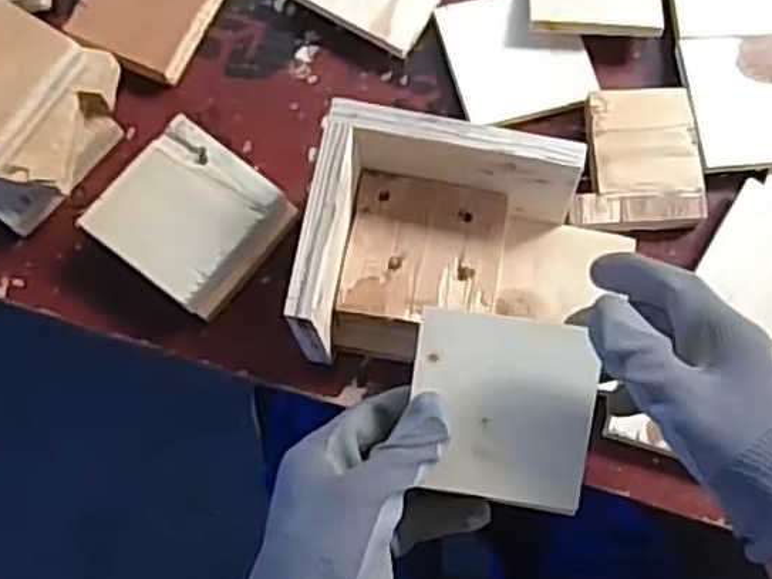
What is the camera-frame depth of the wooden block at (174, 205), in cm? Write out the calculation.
Edges: (125, 168), (256, 269)
True size parallel to the image plane ~ 10.2 cm
Size in the image = sqrt((256 - 125)**2 + (269 - 168)**2) = 165 px
Focal length ~ 850 px
Distance = focal length * true size / size in the image = 850 * 10.2 / 165 = 52.5 cm
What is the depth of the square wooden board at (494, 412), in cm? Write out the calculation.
Edges: (506, 317), (506, 505)
True size parallel to the image plane ~ 9.4 cm
Size in the image = 505 - 317 = 188 px
Distance = focal length * true size / size in the image = 850 * 9.4 / 188 = 42.5 cm
